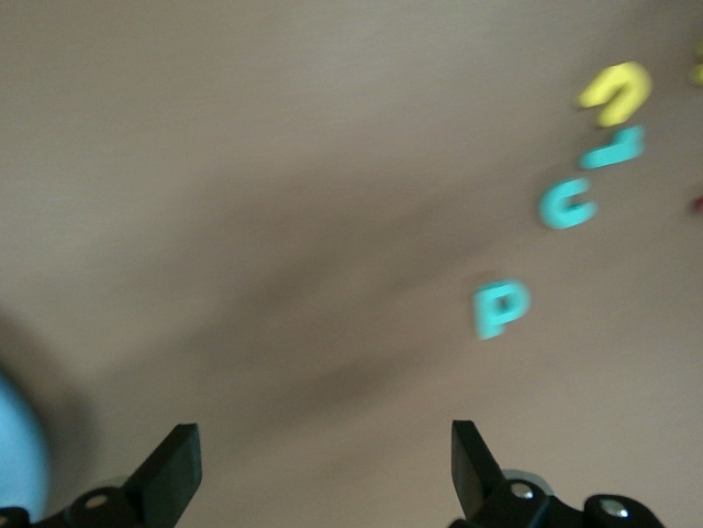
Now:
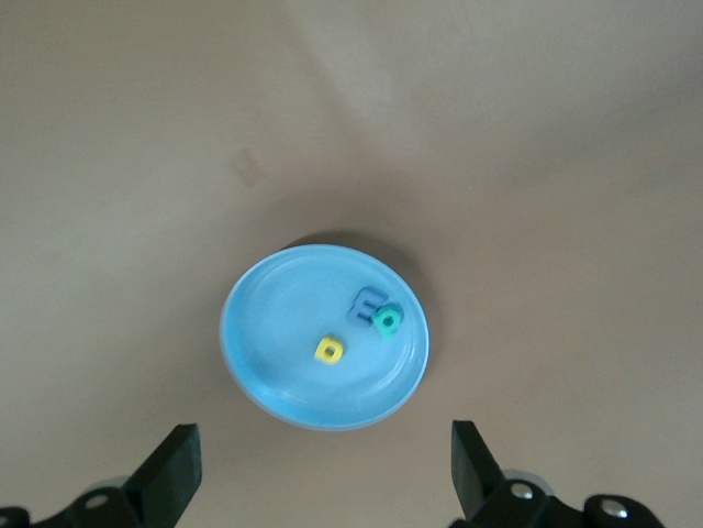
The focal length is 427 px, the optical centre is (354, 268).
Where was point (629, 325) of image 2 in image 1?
[363, 400]
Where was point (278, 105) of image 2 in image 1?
out of view
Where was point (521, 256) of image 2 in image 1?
[174, 308]
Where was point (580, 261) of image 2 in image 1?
[267, 312]
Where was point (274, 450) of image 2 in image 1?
out of view
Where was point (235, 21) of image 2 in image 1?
out of view
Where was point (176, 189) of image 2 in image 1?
out of view
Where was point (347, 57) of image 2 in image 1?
out of view
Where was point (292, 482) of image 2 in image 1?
out of view
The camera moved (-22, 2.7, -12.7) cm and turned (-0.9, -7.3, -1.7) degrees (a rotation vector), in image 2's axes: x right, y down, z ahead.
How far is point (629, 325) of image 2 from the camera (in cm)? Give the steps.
Match in image 1: (363, 400)
Lens distortion: small
Without the rotation = (363, 400) rotated by (0.9, 7.3, 1.7) degrees = (414, 395)
Disparity in x = 414 - 629 = -215 px
Pixels from centre = 414 - 354 = 60 px
Depth = (focal length · move right - pixels from centre · move ahead) / disparity = (427 · (-22) - 60 · (-12.7)) / (-215) = (-9394 - (-762)) / (-215) = -8632 / (-215) = 40.1 cm
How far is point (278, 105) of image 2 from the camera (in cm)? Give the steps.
Match in image 1: out of view, so can't triangulate
Estimated depth ≈ 35.1 cm
